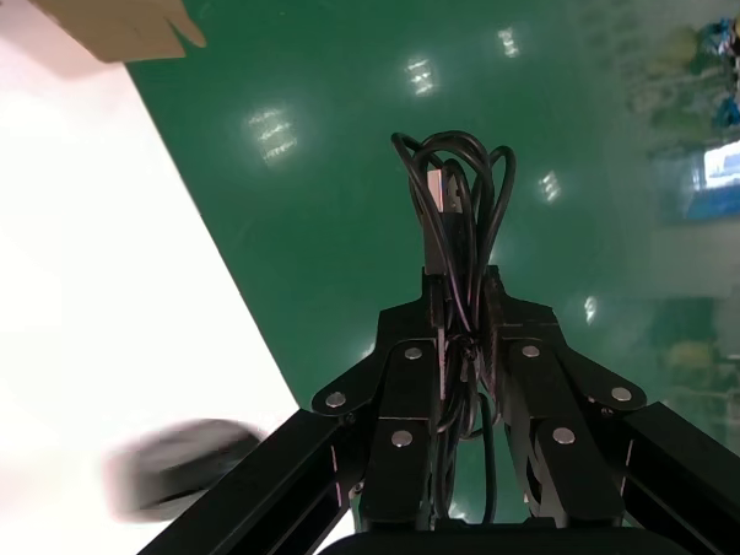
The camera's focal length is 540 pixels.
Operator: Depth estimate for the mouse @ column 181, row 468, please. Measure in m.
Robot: 0.405 metres
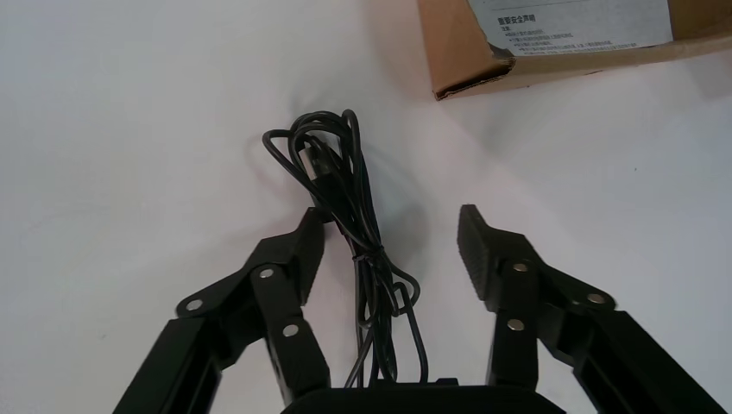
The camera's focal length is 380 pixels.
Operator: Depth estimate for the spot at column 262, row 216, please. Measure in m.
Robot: 0.157 metres
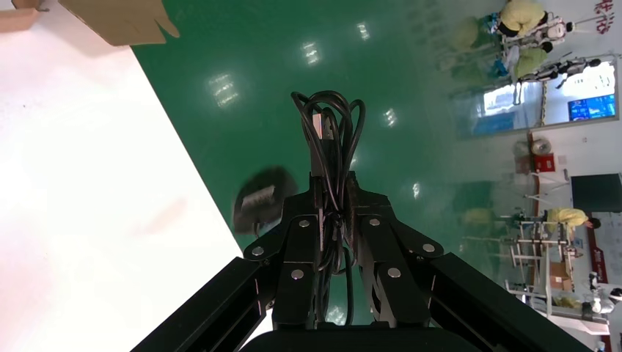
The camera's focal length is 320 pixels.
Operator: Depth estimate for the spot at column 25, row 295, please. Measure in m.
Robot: 0.289 metres
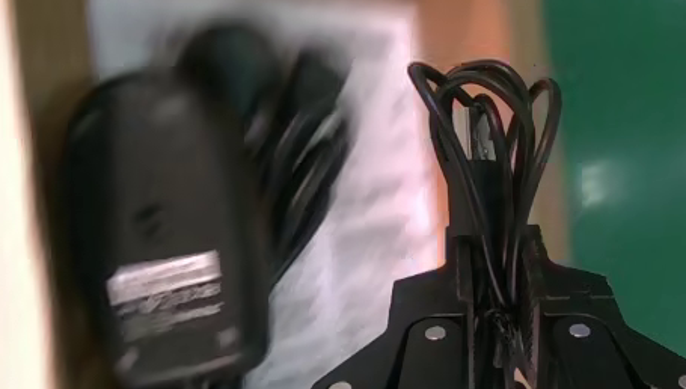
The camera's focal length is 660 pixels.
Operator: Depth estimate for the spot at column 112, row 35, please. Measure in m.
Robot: 0.254 metres
